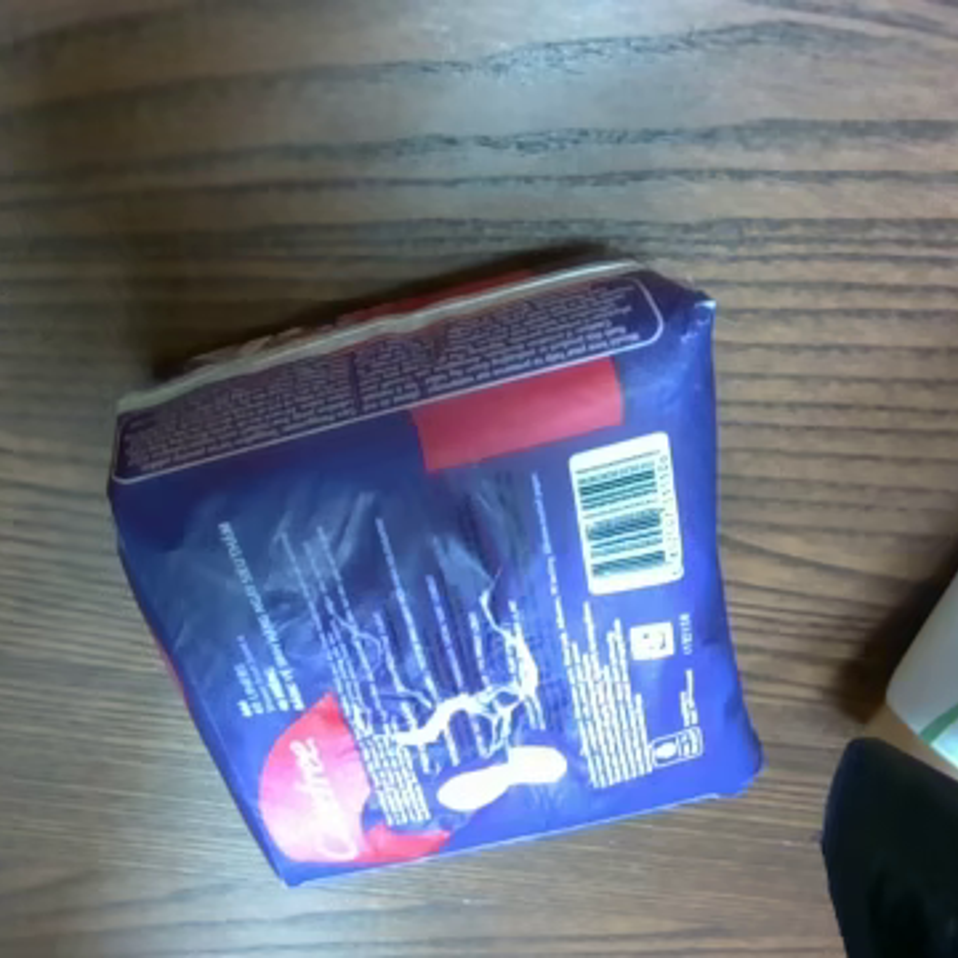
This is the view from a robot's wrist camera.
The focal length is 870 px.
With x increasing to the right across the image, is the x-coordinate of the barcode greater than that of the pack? Yes
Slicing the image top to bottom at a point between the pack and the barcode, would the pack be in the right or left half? Left
